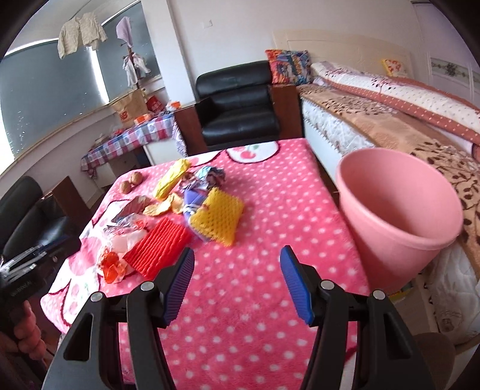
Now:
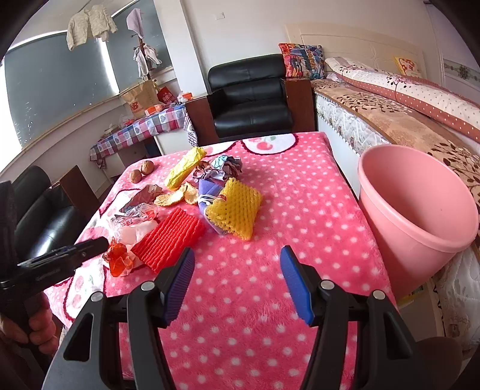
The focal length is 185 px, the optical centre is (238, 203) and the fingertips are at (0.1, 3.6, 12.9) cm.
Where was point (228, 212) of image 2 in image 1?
[210, 220]
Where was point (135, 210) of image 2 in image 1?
[126, 220]
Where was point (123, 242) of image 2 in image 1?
[115, 251]
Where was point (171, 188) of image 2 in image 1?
[159, 198]
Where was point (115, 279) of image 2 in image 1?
[109, 286]
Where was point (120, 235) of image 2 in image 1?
[112, 244]
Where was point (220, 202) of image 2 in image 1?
[203, 211]
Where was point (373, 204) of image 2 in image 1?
[350, 207]
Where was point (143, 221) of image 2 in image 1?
[133, 231]
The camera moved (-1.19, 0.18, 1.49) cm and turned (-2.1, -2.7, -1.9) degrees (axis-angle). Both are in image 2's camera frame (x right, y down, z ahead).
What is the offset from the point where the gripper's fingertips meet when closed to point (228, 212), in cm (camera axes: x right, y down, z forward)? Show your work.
Same point in image 1: (210, 220)
Lens distortion: too large to triangulate
Depth by eye ≈ 21.0 cm
Right of the camera = (x - centre x) × depth / focal length = (228 - 238) × 21.0 / 185 = -1.1 cm
Down from the camera = (y - centre y) × depth / focal length = (212 - 203) × 21.0 / 185 = 1.0 cm
Offset = (right, down, depth) - fingertips = (-1.1, 1.0, 21.0) - (0.1, 3.6, 12.9) = (-1.2, -2.6, 8.1) cm
Is that point where the fingertips would close? no
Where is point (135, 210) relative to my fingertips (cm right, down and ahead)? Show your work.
Same point in image 1: (126, 220)
Lens distortion: too large to triangulate
Depth by eye ≈ 25.6 cm
Right of the camera ≈ -16.0 cm
Down from the camera ≈ 1.1 cm
Offset = (right, down, depth) - fingertips = (-16.0, 1.1, 25.6) - (0.1, 3.6, 12.9) = (-16.1, -2.5, 12.7) cm
Is that point where the fingertips would close? no
